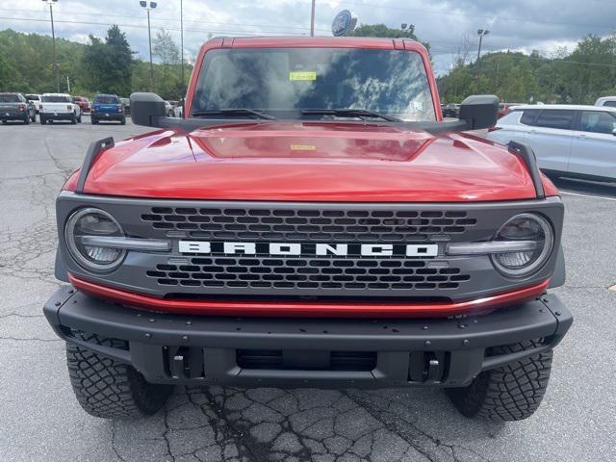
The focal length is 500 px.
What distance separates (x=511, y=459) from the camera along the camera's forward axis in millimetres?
2400

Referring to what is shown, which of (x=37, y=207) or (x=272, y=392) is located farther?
(x=37, y=207)

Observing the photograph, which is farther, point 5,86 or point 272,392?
point 5,86

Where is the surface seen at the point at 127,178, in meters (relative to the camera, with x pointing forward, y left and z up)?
(1.94, 0.70, 0.20)

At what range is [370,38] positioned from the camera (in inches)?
150

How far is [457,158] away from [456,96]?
170 ft

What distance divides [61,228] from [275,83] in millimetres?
1972

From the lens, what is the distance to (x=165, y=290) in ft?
6.31

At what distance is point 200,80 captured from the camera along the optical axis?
3623 mm

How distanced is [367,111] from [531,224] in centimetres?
158

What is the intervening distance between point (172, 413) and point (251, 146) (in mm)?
1524

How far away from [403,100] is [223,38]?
149 centimetres

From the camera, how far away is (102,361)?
2311mm

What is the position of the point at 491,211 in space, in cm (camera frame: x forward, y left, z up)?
(189, -69, 7)

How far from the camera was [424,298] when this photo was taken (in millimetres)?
1980

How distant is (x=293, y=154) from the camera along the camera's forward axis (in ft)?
6.95

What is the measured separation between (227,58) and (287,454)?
268 centimetres

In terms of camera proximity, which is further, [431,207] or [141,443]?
[141,443]

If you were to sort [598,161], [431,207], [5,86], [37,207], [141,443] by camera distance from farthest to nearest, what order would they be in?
1. [5,86]
2. [598,161]
3. [37,207]
4. [141,443]
5. [431,207]

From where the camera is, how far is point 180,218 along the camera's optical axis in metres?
1.87

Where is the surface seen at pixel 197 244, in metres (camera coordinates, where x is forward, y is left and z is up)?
(1.88, 0.41, -0.05)

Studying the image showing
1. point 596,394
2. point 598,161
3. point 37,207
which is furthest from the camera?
point 598,161

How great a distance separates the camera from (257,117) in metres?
3.21
